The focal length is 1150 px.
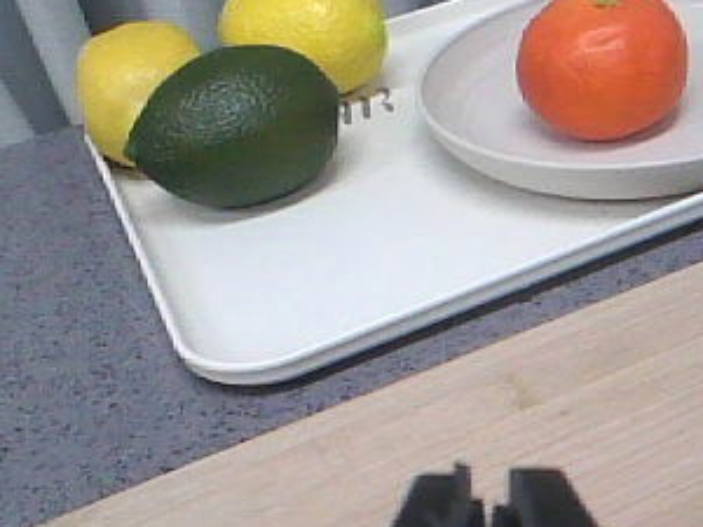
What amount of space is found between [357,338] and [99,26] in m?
0.32

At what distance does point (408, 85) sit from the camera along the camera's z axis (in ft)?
1.88

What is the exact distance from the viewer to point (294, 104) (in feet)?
1.52

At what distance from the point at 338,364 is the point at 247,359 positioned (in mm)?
32

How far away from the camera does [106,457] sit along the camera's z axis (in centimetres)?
37.9

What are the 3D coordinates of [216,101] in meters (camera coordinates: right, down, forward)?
(-0.052, -0.063, 0.460)

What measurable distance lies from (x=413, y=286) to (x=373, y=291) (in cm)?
1.5

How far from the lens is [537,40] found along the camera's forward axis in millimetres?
465

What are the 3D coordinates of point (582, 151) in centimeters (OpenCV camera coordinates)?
(9.7, -4.8, 47.7)

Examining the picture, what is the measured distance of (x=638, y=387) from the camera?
1.082ft

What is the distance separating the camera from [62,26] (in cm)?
60.5

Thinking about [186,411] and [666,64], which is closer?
[186,411]

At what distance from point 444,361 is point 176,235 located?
0.15 m

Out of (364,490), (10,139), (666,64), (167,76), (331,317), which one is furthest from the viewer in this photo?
(10,139)

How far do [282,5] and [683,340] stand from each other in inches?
10.82

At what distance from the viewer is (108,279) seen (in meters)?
0.47

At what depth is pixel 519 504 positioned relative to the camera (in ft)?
0.36

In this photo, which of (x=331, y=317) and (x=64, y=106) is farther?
(x=64, y=106)

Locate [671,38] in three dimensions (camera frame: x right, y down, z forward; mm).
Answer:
(129, -91, 454)

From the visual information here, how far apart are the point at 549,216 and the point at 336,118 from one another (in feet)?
0.34

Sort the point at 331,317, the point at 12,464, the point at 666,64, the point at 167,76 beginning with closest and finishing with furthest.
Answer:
the point at 12,464, the point at 331,317, the point at 666,64, the point at 167,76

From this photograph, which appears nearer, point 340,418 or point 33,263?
point 340,418

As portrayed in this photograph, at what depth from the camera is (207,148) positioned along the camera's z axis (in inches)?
18.17
